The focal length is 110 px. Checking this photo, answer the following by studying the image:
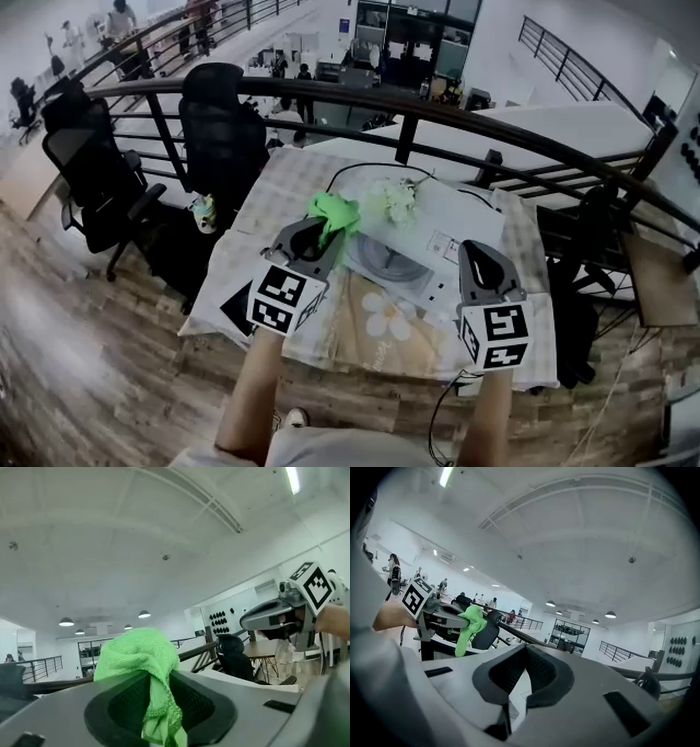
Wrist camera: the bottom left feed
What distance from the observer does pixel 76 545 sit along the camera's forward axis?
182.5cm

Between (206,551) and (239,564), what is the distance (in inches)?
45.04

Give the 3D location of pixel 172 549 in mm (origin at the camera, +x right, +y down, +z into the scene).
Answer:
(-30, -1683, 3067)

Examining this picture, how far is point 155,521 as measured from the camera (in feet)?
7.03

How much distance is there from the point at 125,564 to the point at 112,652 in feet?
11.47

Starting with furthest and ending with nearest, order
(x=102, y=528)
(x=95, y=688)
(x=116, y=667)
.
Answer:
(x=102, y=528) → (x=116, y=667) → (x=95, y=688)

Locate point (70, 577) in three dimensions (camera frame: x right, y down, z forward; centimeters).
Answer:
(-312.4, -95.8, 245.5)

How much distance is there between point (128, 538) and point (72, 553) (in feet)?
4.83

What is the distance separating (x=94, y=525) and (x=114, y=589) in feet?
8.14

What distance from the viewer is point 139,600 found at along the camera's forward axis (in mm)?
4903

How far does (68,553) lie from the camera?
1846 mm

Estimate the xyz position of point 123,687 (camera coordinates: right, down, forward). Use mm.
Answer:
(-36, 58, 63)

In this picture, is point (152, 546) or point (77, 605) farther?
point (77, 605)

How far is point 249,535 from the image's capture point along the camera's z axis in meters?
2.60

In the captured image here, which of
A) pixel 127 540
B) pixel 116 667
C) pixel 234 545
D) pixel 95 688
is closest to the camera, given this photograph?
pixel 95 688

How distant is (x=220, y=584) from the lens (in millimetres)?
3485

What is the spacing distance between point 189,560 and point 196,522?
1374 millimetres

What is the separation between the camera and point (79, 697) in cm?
3.8

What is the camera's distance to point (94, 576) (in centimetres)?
288.7

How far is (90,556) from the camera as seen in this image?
89.03 inches

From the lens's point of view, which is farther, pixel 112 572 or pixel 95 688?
pixel 112 572

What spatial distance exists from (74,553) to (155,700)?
3384mm

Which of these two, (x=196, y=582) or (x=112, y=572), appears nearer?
(x=112, y=572)
